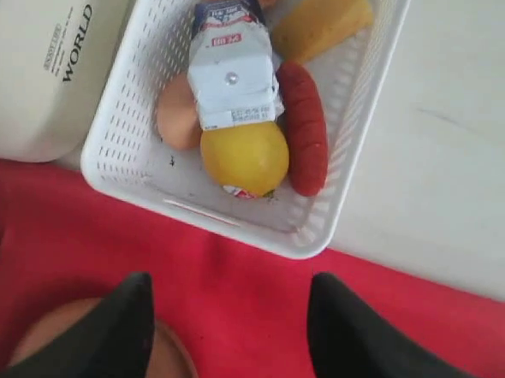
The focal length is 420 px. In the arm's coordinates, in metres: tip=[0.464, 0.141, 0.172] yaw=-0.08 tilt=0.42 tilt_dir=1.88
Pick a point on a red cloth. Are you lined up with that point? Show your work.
Red cloth: pixel (234, 298)
Going straight down, the gripper lands at: (260, 255)
Error right in the picture ≈ -0.024 m
Error up in the picture ≈ -0.042 m
Picture right, in the arm's axes = (cos(yaw), sin(yaw)) = (cos(-0.08), sin(-0.08)) = (0.997, -0.080)
Picture up, in the arm's axes = (-sin(yaw), cos(yaw)) = (0.080, 0.997)
Move = error right × picture right + error up × picture up = -0.024 × (0.997, -0.080) + (-0.042) × (0.080, 0.997) = (-0.027, -0.040) m
Goal = tip + move = (0.464, 0.141) + (-0.027, -0.040) = (0.437, 0.101) m
Length of the move = √((-0.027)² + (-0.040)²) = 0.048 m
Lined up (within 0.02 m)? 0.048 ≥ 0.02, so no
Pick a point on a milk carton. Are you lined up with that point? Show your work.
Milk carton: pixel (234, 83)
Going straight down, the gripper lands at: (260, 255)
Error right in the picture ≈ -0.016 m
Error up in the picture ≈ 0.092 m
Picture right, in the arm's axes = (cos(yaw), sin(yaw)) = (cos(-0.08), sin(-0.08)) = (0.997, -0.080)
Picture up, in the arm's axes = (-sin(yaw), cos(yaw)) = (0.080, 0.997)
Move = error right × picture right + error up × picture up = -0.016 × (0.997, -0.080) + 0.092 × (0.080, 0.997) = (-0.009, 0.093) m
Goal = tip + move = (0.464, 0.141) + (-0.009, 0.093) = (0.455, 0.234) m
Length of the move = √((-0.009)² + 0.093²) = 0.093 m
Lined up (within 0.02 m)? 0.093 ≥ 0.02, so no
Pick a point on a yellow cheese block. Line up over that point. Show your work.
Yellow cheese block: pixel (319, 23)
Going straight down, the gripper lands at: (260, 255)
Error right in the picture ≈ 0.031 m
Error up in the picture ≈ 0.148 m
Picture right, in the arm's axes = (cos(yaw), sin(yaw)) = (cos(-0.08), sin(-0.08)) = (0.997, -0.080)
Picture up, in the arm's axes = (-sin(yaw), cos(yaw)) = (0.080, 0.997)
Move = error right × picture right + error up × picture up = 0.031 × (0.997, -0.080) + 0.148 × (0.080, 0.997) = (0.043, 0.145) m
Goal = tip + move = (0.464, 0.141) + (0.043, 0.145) = (0.507, 0.286) m
Length of the move = √(0.043² + 0.145²) = 0.151 m
Lined up before the move (within 0.02 m)? 0.151 ≥ 0.02, so no
